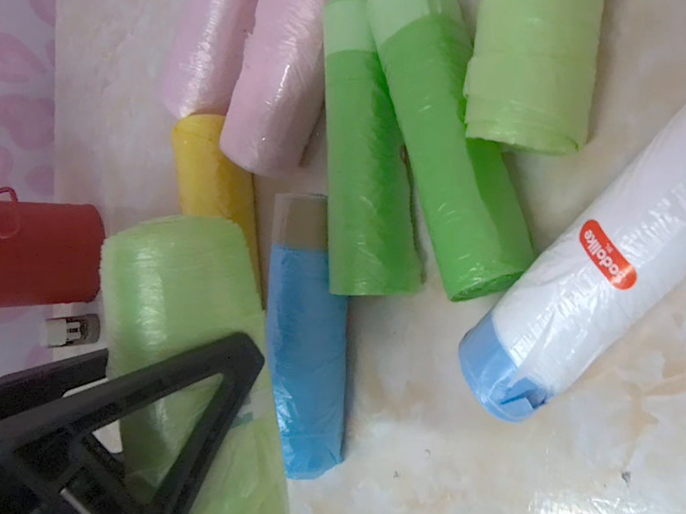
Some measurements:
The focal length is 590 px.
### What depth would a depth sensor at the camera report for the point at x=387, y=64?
28.5 centimeters

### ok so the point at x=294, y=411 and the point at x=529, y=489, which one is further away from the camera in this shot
the point at x=294, y=411

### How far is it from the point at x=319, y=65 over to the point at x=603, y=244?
21.2 centimeters

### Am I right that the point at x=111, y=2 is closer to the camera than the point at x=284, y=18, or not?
no

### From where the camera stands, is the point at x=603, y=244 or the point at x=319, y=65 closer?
the point at x=603, y=244

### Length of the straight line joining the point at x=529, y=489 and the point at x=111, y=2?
57.8 centimeters

